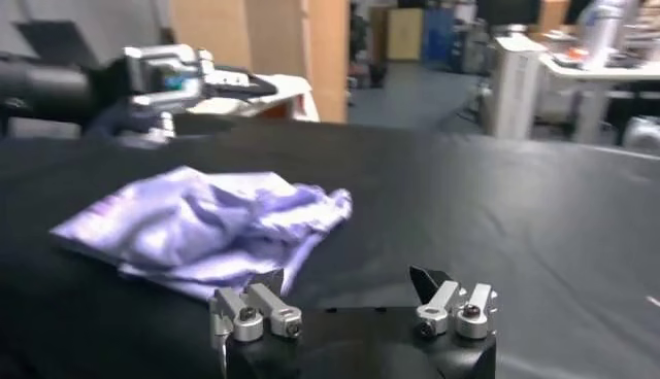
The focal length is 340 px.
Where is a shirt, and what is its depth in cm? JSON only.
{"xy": [201, 228], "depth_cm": 30.7}
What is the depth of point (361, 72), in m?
5.17
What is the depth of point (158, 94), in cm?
20.7
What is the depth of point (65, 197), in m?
0.51
